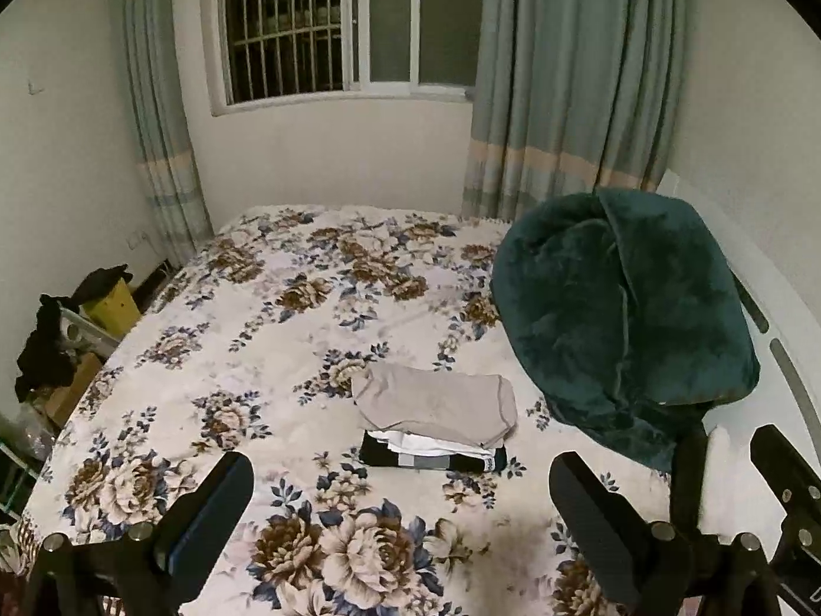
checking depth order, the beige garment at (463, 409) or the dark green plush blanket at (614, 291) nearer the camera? The beige garment is closer.
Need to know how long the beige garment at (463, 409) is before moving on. About 347 mm.
